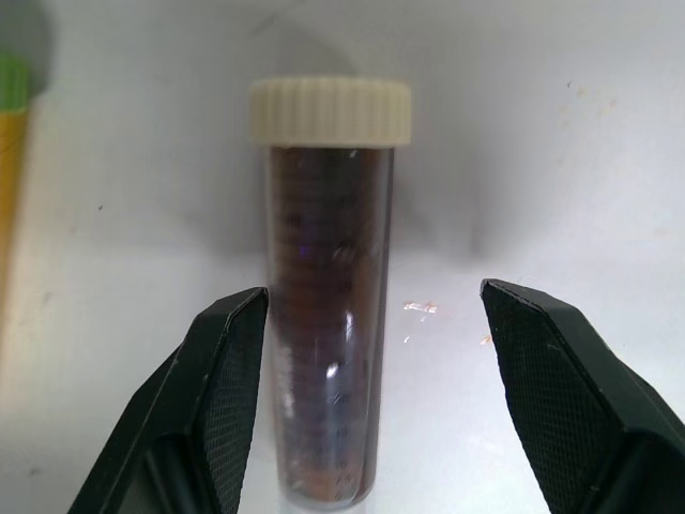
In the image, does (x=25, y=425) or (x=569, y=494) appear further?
(x=25, y=425)

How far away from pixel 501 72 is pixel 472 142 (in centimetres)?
1.7

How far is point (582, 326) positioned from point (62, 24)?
12.6 cm

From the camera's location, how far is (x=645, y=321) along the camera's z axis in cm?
11.9

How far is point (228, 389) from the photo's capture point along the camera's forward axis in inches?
2.77

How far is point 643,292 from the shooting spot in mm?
117

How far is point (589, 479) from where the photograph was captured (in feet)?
0.204

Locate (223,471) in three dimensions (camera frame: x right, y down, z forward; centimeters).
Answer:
(-1.8, 3.4, 6.7)

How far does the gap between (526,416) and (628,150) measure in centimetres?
7.4

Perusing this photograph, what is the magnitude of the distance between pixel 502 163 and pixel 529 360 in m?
0.051

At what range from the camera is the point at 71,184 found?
0.358ft

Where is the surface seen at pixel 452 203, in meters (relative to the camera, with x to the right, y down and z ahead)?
(0.030, -0.014, 0.108)

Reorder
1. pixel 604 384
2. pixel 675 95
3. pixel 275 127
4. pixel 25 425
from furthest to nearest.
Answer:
pixel 25 425
pixel 675 95
pixel 275 127
pixel 604 384

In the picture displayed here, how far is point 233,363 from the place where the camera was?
7.4 cm

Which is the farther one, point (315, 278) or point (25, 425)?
point (25, 425)

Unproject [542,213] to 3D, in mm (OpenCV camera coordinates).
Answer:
(54, -12, 110)

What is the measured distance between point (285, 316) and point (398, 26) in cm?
7.1

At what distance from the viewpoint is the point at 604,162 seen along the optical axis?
0.350 feet

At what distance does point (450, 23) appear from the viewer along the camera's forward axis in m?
0.096

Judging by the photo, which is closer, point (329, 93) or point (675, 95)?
point (329, 93)

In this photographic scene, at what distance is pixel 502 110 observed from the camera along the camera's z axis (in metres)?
0.102

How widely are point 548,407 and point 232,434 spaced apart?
0.177 ft

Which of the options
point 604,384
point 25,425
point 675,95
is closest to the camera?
point 604,384
